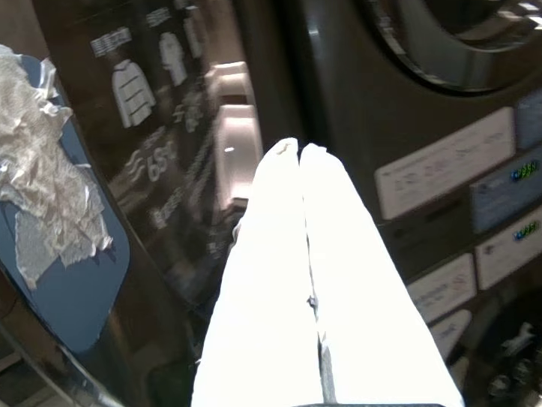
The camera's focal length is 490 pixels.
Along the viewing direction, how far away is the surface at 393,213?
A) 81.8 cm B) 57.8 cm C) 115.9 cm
A
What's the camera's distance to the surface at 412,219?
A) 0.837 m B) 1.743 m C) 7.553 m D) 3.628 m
A
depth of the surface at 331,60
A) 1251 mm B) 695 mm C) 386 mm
B
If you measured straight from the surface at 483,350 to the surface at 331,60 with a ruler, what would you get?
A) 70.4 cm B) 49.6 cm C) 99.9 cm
A
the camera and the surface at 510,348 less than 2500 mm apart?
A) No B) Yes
B
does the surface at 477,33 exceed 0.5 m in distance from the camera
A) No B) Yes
B
